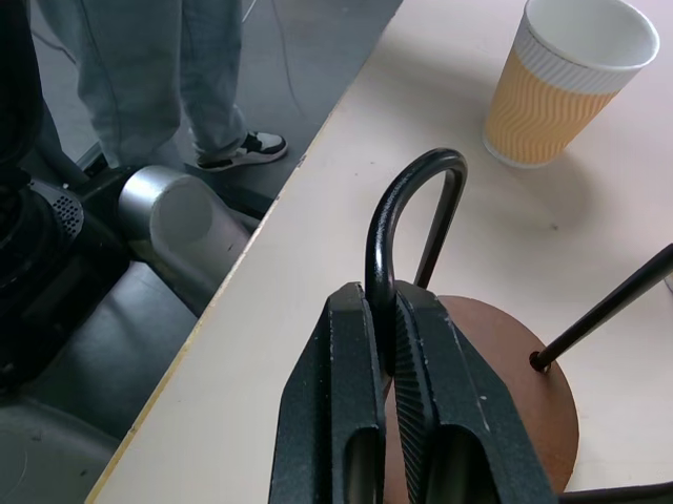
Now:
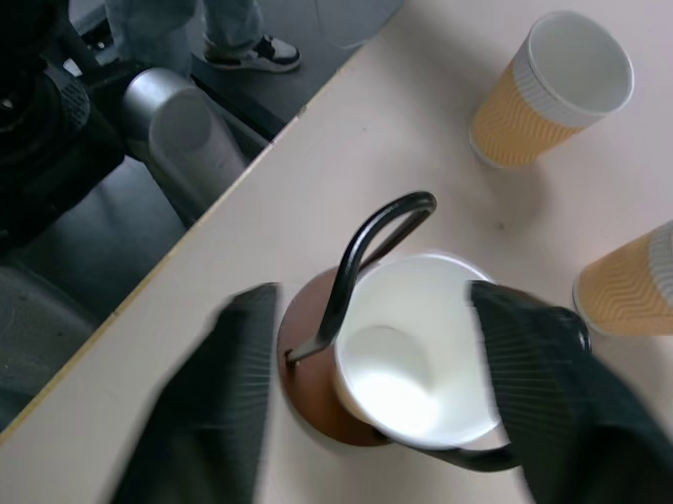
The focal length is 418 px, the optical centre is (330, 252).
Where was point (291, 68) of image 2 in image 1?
[280, 155]
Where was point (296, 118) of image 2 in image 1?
[296, 168]
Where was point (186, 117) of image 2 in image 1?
[185, 206]
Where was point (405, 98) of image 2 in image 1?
[406, 123]
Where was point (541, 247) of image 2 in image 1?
[606, 240]
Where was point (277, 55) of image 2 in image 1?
[264, 146]
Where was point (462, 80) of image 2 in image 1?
[459, 94]
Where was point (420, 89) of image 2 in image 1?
[418, 112]
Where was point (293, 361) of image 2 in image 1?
hidden
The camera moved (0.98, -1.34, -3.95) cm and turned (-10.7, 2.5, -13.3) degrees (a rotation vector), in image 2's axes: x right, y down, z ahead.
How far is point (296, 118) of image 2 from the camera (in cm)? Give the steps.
In image 1: (296, 168)
Lens distortion: small
With the camera's turn undone = (296, 168) rotated by (10.7, -2.5, 13.3) degrees = (306, 75)
Parallax in y = 75 − 118 = -43 px
Pixels from centre = 75 − 252 = -177 px
Depth = (focal length × move down − pixels from centre × move ahead) ÷ parallax = (418 × (-1.34) − (-177) × (-3.95)) ÷ (-43) = (-560.12 − 699.15) ÷ (-43) = -1259.27 ÷ (-43) = 29.3 cm
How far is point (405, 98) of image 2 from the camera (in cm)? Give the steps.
In image 1: (406, 123)
Lens distortion: small
With the camera's turn undone = (406, 123) rotated by (10.7, -2.5, 13.3) degrees = (431, 55)
Parallax in y = 55 − 98 = -43 px
Pixels from centre = 55 − 252 = -197 px
Depth = (focal length × move down − pixels from centre × move ahead) ÷ parallax = (418 × (-1.34) − (-197) × (-3.95)) ÷ (-43) = (-560.12 − 778.15) ÷ (-43) = -1338.27 ÷ (-43) = 31.1 cm
